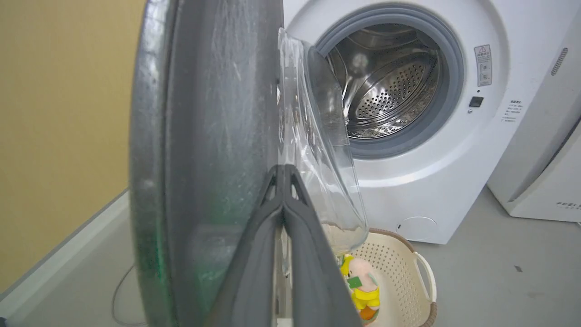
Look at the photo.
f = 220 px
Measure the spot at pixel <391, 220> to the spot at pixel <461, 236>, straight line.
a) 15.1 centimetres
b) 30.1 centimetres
b) 30.1 centimetres
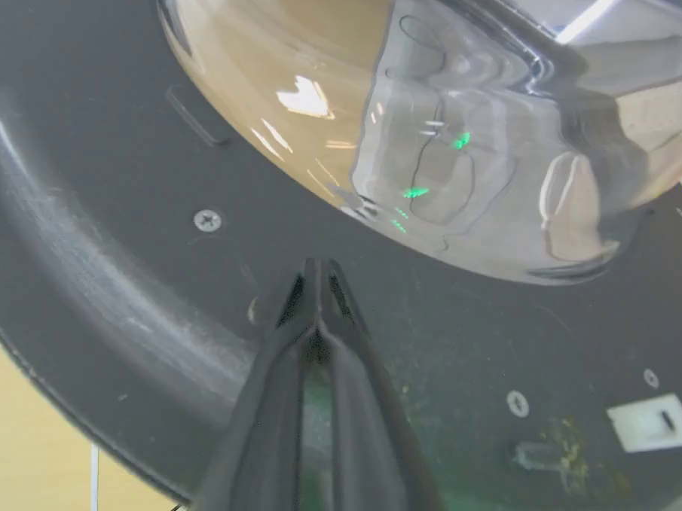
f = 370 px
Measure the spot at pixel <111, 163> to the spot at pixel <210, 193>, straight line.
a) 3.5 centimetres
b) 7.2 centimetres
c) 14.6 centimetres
a) 3.5 centimetres
